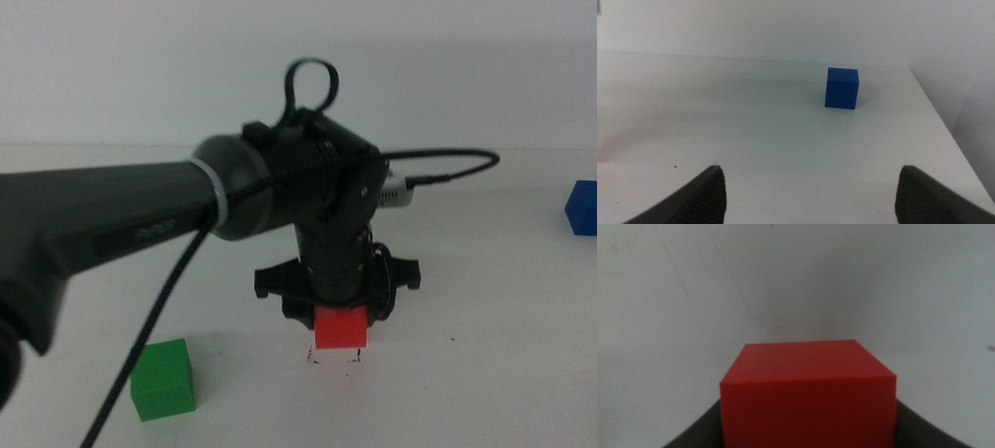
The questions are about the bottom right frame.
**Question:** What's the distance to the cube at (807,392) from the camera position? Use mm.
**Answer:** 88 mm

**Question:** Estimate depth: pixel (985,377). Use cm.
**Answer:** 18.4 cm

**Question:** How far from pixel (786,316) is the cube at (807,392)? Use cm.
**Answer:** 8.4 cm

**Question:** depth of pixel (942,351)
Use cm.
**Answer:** 17.9 cm

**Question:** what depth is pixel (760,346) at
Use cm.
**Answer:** 14.5 cm

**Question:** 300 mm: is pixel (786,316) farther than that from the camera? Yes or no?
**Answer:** no

